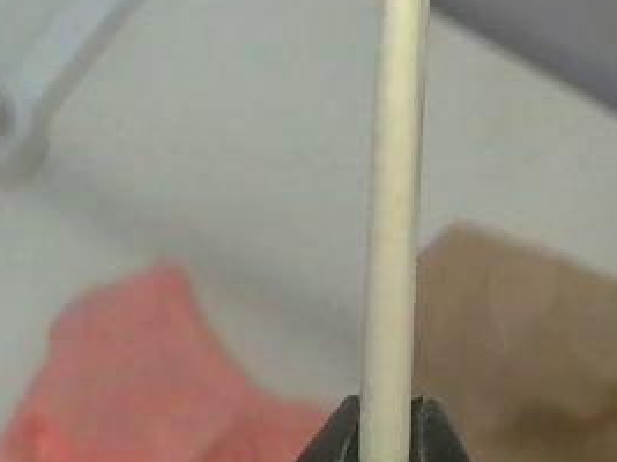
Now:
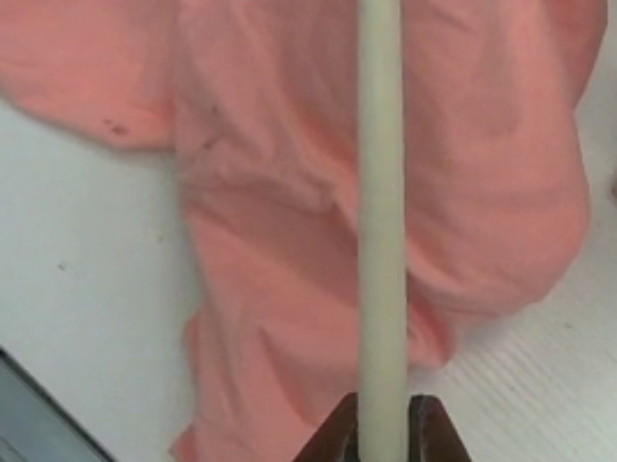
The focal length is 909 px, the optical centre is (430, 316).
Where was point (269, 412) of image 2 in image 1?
out of view
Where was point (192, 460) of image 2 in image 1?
out of view
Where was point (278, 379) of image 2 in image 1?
out of view
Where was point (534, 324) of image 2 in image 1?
out of view
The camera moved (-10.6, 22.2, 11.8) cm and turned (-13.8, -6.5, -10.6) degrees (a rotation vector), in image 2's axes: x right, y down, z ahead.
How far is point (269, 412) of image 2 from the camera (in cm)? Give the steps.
Same point in image 1: out of view, so can't triangulate
Depth ≈ 31.2 cm
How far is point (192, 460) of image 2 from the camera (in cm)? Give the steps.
Same point in image 1: out of view, so can't triangulate
Depth ≈ 33.0 cm
